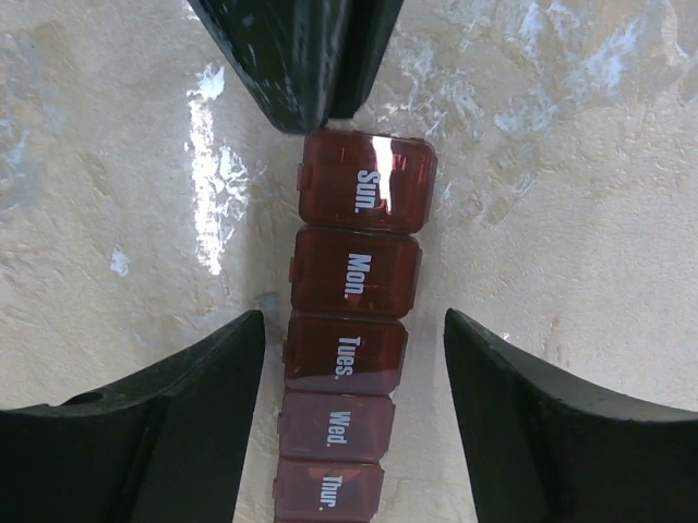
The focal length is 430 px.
1. Guess how far the surface at column 608, row 258 is from the lens. (in m)
approx. 0.164 metres
2. Which is nearer to the camera, would you say: the strip near column 354, row 274 or the surface at column 337, row 59?
the surface at column 337, row 59
3. Can you see whether the surface at column 261, row 500 or the surface at column 191, row 92 is farther from the camera?
the surface at column 261, row 500
4. Compare the depth of the surface at column 516, row 291 and the surface at column 177, row 499; which is closer to the camera?
the surface at column 177, row 499
5. Guess how far the surface at column 154, row 321 is from the lens. (in m)
approx. 0.158 metres
6. If you stretched a string from the surface at column 337, row 59 straight to the surface at column 154, row 321, how long would it be? (in m)
approx. 0.128 metres
7. Estimate, in the real 3D scene, the distance from the strip near column 354, row 274 to the surface at column 177, row 499. (in m)
approx. 0.077 metres
